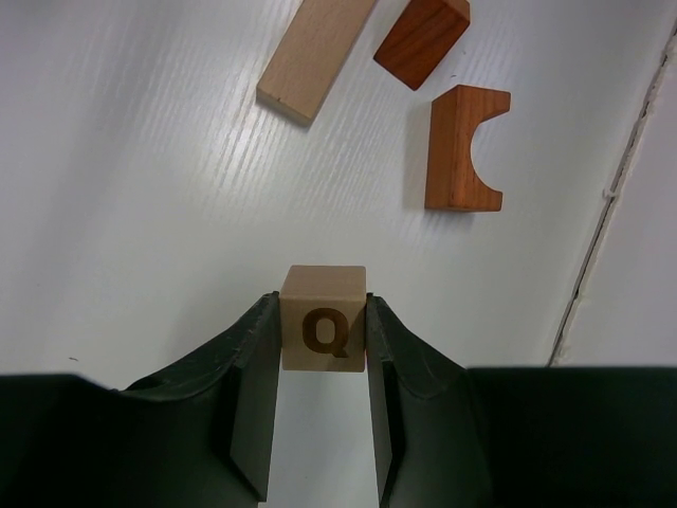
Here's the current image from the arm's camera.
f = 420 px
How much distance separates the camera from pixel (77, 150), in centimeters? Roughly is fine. It's roughly 19 centimeters from the lens.
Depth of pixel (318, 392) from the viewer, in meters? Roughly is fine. Maybe 0.22 meters.
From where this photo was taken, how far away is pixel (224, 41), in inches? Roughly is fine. 8 inches, roughly.
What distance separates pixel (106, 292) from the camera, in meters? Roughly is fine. Its depth is about 0.20 meters.
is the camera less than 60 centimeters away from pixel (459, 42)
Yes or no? Yes
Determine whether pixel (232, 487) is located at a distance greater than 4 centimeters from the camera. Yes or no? Yes
